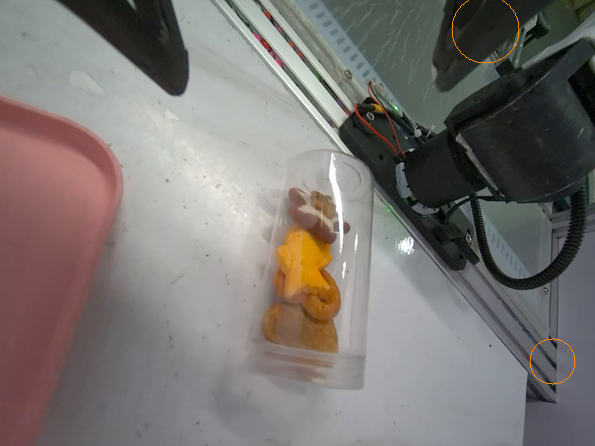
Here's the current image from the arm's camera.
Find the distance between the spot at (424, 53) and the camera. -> 39.3 cm
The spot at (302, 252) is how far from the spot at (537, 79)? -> 17.5 cm
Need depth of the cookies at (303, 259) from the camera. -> 16.4 cm
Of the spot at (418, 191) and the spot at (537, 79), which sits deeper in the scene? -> the spot at (418, 191)
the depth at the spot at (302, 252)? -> 16.6 cm
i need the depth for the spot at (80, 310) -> 13.2 cm
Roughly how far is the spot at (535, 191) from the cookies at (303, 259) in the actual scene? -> 16.9 cm
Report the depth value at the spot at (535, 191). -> 17.1 cm
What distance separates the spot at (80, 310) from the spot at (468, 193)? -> 28.7 cm
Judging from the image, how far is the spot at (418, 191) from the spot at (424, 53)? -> 27.5 cm
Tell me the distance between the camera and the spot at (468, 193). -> 22.7 cm
